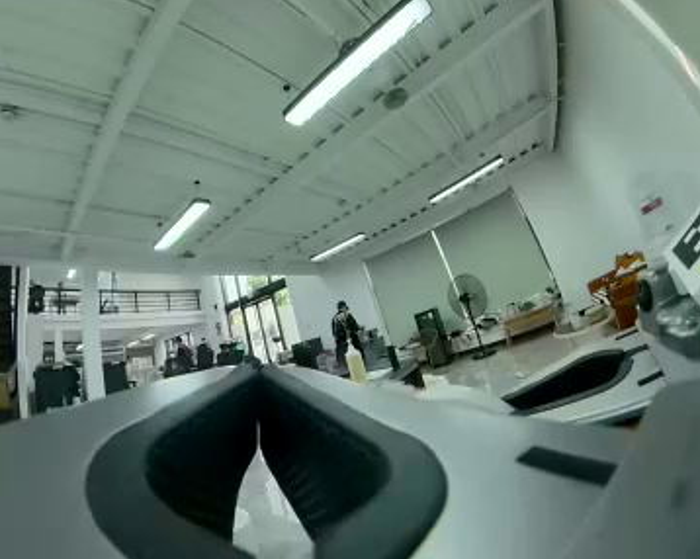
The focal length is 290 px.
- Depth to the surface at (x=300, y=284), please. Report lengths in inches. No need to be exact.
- 279 in.
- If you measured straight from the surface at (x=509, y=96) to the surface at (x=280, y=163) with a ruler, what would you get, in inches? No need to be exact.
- 112 in.
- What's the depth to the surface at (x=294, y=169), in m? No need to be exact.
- 2.97 m.
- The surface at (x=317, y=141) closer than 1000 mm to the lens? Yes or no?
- No.
